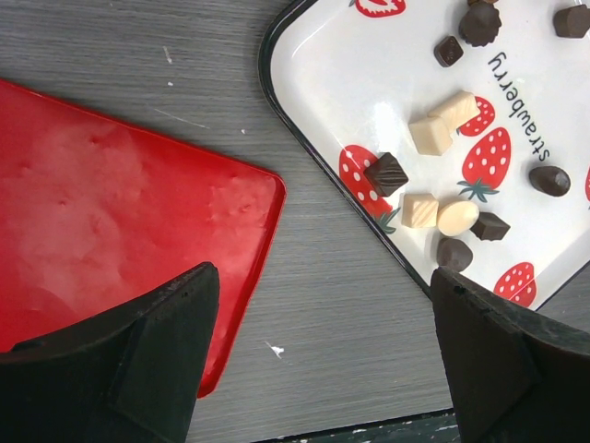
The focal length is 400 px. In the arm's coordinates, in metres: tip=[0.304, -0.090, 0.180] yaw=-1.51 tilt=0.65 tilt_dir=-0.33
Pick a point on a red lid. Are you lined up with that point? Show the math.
Red lid: at (78, 204)
Where the gripper would land if lowered straight down: (265, 191)
Offset right in the image ~ -0.126 m
Offset up in the image ~ -0.002 m
Image right, in the arm's axes = (cos(yaw), sin(yaw)) = (cos(-1.51), sin(-1.51)) = (0.061, -0.998)
Image up, in the arm's axes = (-sin(yaw), cos(yaw)) = (0.998, 0.061)
Move = offset right * image right + offset up * image up = -0.126 * (0.061, -0.998) + (-0.002) * (0.998, 0.061) = (-0.010, 0.126) m
Goal = tip + move = (0.304, -0.090) + (-0.010, 0.126) = (0.294, 0.036) m
Distance to move = sqrt((-0.010)**2 + 0.126**2) = 0.126 m
Lined up (within 0.02 m)? 0.126 >= 0.02, so no
